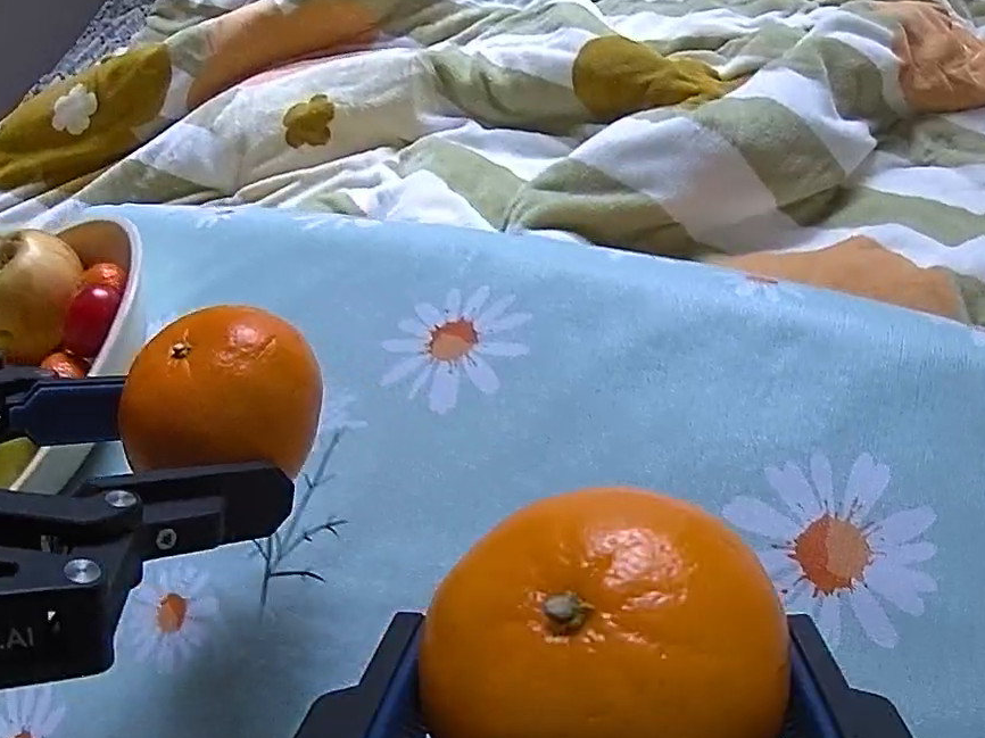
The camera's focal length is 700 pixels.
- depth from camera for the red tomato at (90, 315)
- The distance between the lens and the red tomato at (90, 315) is 235 mm.
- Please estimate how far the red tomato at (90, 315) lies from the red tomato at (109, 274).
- A string stretched from the red tomato at (90, 315) to the red tomato at (109, 274) would measure 35 mm.
